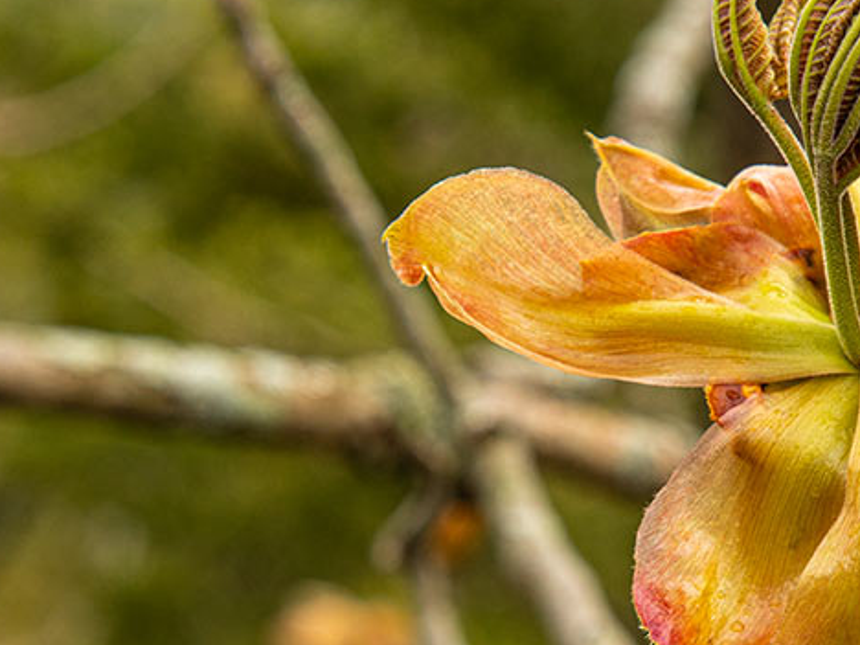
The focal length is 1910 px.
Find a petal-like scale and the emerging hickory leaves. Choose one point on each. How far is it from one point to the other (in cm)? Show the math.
Petal-like scale: at (592, 293), depth ≈ 16.1 cm
Emerging hickory leaves: at (855, 366), depth ≈ 16.5 cm
Difference in the image plane ≈ 2.4 cm
Depth difference = 16.5 − 16.1 = 0.4 cm
Straight-line distance = √(difference in the image plane² + depth difference²) = √(2.4² + 0.4²) = 2.4 cm
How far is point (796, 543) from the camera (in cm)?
16.4
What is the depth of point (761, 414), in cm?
16.3
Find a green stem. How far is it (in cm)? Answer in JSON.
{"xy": [838, 263], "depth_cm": 15.8}
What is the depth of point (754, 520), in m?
0.163
